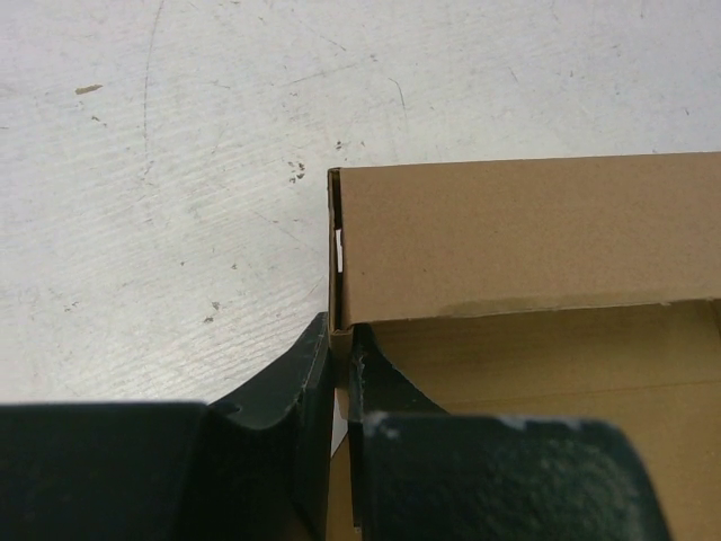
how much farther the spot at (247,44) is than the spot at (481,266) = 12.2 cm
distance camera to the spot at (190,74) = 22.6 cm
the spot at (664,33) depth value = 27.0 cm
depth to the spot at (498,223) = 11.8 cm
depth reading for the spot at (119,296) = 19.4 cm
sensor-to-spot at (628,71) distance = 25.9 cm
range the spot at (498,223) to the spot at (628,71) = 21.5 cm
